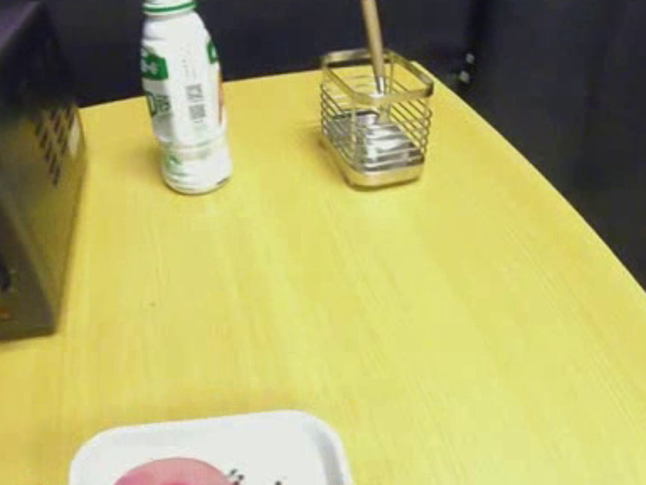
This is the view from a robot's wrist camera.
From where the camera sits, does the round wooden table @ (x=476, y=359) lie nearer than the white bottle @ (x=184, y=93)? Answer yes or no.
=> yes
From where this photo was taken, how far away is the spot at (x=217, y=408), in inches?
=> It's 12.3 inches away.
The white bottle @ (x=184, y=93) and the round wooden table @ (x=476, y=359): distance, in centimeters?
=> 31.0 centimeters or so.
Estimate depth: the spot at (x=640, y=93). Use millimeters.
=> Looks like 720 millimeters.
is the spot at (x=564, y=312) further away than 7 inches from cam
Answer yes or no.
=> yes
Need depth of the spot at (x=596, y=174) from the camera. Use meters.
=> 0.856 meters, roughly.
